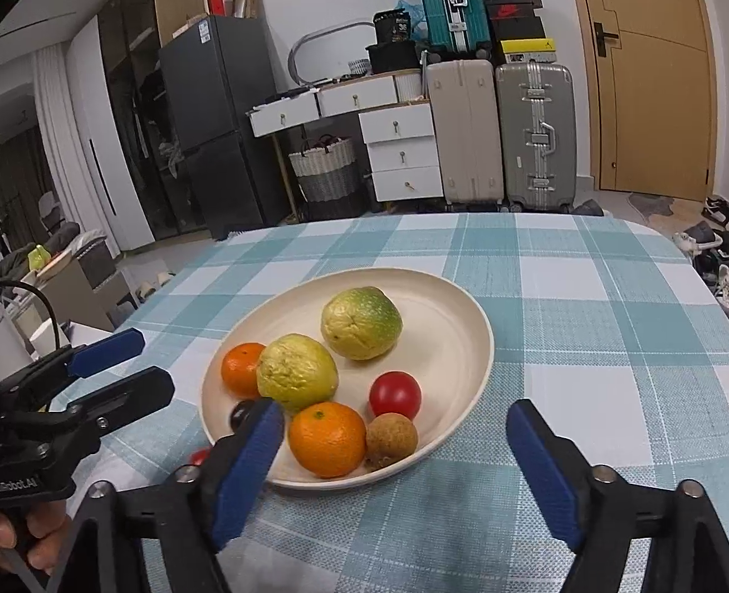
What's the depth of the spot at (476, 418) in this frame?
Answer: Close to 183 millimeters.
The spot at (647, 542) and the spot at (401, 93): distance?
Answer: The distance is about 1847 millimeters.
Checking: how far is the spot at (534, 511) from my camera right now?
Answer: 126 millimeters.
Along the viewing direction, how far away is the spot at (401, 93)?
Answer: The camera is 1525 millimeters from the spot at (401, 93).
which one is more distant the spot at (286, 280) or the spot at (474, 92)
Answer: The spot at (474, 92) is more distant.
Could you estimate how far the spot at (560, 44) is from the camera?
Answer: Estimated at 1365 millimeters.
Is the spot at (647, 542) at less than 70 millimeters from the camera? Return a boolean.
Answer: false
